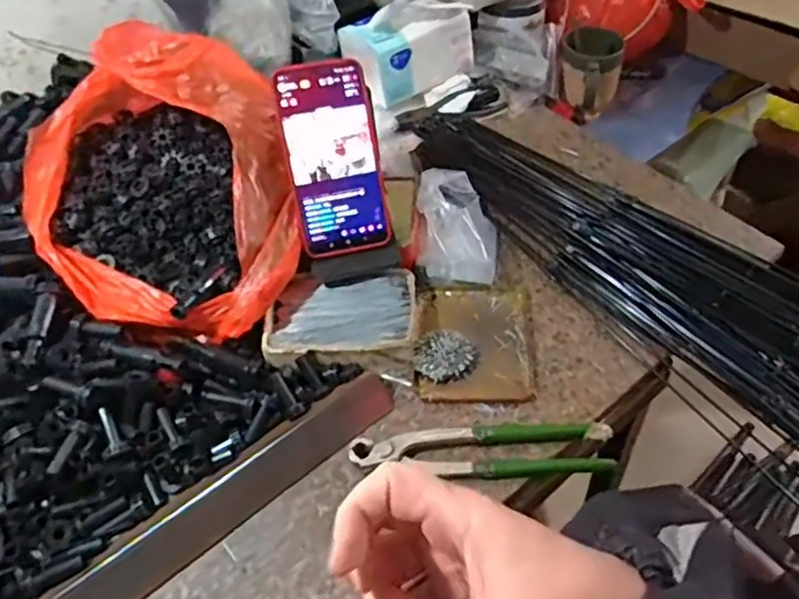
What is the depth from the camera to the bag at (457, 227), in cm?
62.4
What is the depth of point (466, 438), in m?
0.476
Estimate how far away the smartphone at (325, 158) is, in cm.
54.7
